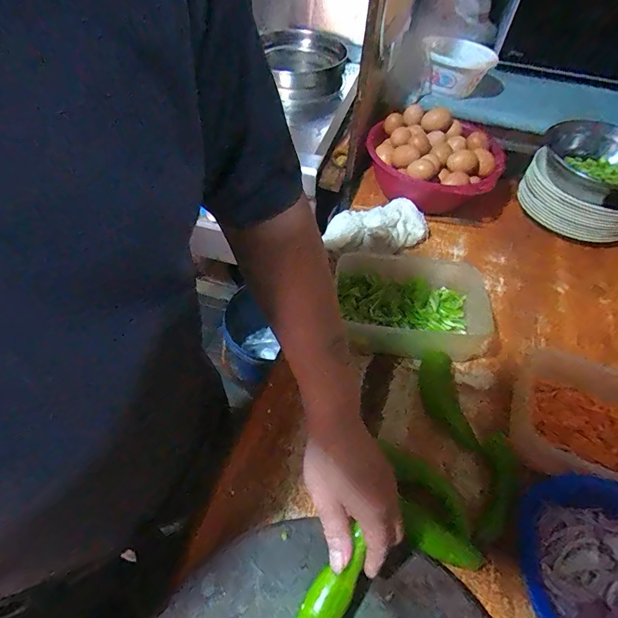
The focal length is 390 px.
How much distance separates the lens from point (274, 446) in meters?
0.498

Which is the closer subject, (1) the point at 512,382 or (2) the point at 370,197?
(1) the point at 512,382

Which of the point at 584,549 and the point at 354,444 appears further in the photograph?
the point at 584,549

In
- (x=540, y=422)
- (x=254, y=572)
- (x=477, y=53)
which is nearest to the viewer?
(x=254, y=572)

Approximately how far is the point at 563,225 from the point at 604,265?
0.331 feet

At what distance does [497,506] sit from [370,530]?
0.219m

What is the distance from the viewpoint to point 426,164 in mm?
702

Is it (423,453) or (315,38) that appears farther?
(315,38)

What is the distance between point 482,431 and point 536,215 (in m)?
0.475

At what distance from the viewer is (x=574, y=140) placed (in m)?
0.737

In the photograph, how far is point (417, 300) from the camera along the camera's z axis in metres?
0.623

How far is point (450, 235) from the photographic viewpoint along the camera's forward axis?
0.750 metres

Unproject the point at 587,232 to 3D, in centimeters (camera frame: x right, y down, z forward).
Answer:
(50.1, -13.8, 70.0)

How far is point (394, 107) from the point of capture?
84.8cm

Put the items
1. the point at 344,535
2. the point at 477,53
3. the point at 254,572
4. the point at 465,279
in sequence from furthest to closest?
the point at 477,53 → the point at 465,279 → the point at 254,572 → the point at 344,535

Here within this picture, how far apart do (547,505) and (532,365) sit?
0.615 ft

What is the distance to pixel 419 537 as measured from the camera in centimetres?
41.6

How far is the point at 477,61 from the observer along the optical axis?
76.2 cm

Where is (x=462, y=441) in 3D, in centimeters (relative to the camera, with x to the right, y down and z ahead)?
(20.1, 17.4, 51.2)

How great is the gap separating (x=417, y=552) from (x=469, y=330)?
0.317 m

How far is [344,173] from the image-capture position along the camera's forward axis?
2.952 feet

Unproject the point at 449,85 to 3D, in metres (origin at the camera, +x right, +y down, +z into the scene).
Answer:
(0.287, -0.454, 0.793)

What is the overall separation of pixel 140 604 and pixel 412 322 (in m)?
0.493
